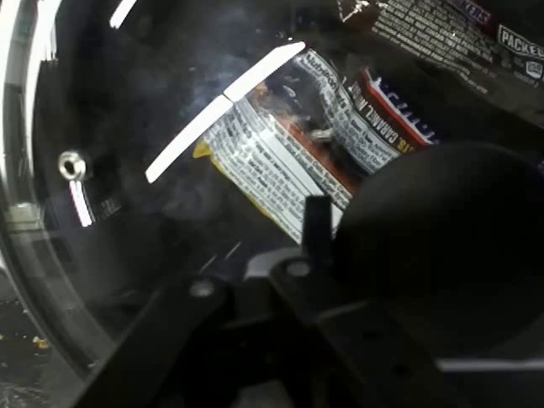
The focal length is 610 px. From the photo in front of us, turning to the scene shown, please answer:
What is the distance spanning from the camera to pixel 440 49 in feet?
0.80

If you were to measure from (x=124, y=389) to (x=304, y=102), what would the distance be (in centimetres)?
18.2

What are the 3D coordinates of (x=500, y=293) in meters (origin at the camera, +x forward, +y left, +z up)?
(0.143, -0.054, -0.021)

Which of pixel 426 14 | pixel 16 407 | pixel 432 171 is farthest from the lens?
pixel 16 407

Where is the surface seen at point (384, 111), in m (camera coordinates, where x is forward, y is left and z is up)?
(0.271, -0.051, 0.042)

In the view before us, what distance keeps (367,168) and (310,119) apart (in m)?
0.03

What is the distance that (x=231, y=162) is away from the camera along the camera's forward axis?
0.876 ft

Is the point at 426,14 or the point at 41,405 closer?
the point at 426,14

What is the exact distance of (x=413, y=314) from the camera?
146 millimetres

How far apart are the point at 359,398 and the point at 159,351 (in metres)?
0.04

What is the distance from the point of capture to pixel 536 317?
14.4cm

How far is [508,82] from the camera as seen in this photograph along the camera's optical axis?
9.86 inches

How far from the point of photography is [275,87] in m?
0.26

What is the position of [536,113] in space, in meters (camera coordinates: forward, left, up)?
(0.263, -0.118, 0.040)

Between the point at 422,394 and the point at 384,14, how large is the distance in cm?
19.2

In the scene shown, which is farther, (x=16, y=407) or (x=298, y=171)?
(x=16, y=407)

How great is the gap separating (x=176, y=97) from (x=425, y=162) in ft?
0.48

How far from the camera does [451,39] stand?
0.793 feet

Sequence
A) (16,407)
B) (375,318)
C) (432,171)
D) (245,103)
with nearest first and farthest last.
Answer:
(375,318)
(432,171)
(245,103)
(16,407)

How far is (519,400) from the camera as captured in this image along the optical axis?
8.5 centimetres

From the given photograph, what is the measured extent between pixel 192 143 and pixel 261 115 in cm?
3.3

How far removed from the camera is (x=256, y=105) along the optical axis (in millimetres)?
260

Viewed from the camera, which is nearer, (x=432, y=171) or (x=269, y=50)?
(x=432, y=171)
